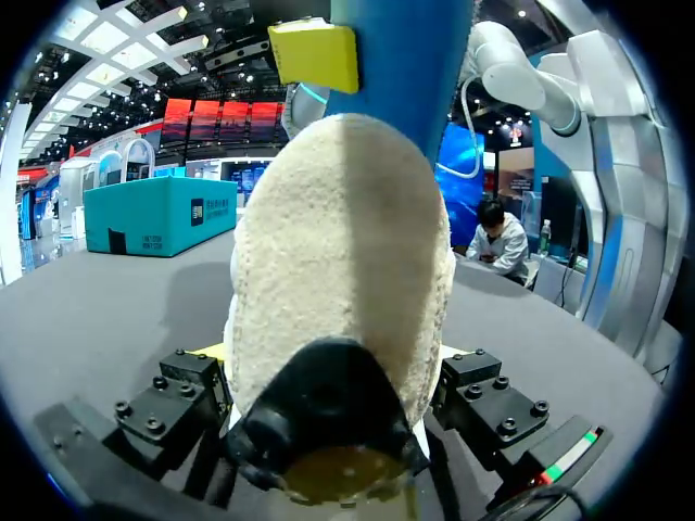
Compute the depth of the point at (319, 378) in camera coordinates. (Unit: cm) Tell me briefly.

I'd say 4.7 cm.

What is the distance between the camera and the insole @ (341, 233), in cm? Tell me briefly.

I'd say 5.3 cm.

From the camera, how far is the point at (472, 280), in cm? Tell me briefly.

Around 32.6 cm.

